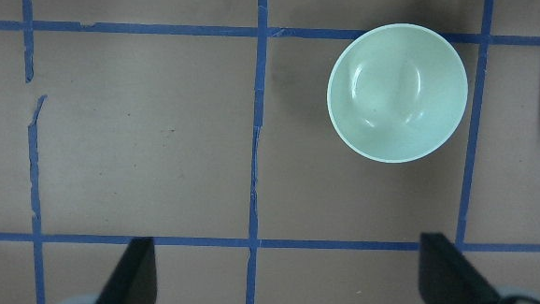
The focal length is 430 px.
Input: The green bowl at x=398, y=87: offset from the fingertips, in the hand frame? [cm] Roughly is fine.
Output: 14 right, 2 up and 31 forward
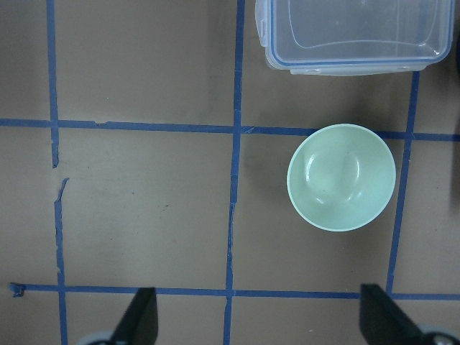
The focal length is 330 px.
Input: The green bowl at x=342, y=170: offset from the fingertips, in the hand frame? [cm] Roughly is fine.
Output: 14 right, 3 up and 31 forward
